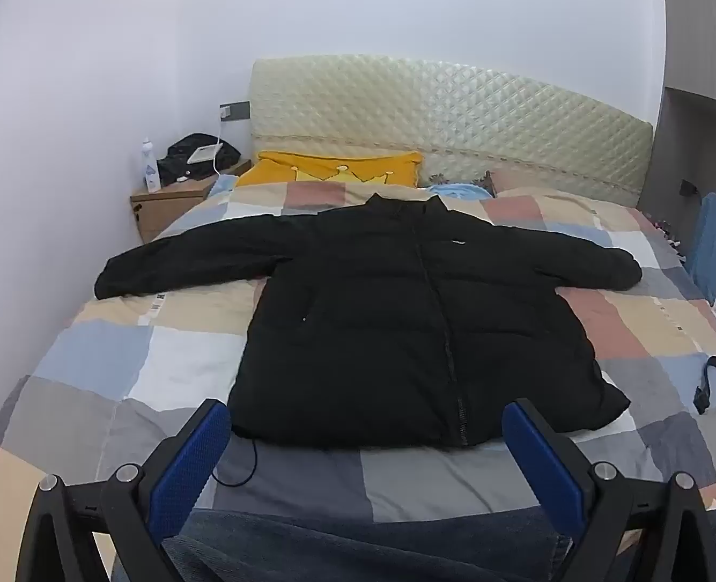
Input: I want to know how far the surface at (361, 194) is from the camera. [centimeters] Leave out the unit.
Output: 93.2
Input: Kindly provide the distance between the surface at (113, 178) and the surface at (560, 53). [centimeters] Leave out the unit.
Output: 186.1
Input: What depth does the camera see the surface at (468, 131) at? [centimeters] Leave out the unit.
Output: 110.1
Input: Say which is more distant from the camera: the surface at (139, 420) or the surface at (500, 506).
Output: surface at (139, 420)
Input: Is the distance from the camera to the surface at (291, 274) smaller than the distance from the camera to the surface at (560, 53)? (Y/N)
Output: Y.
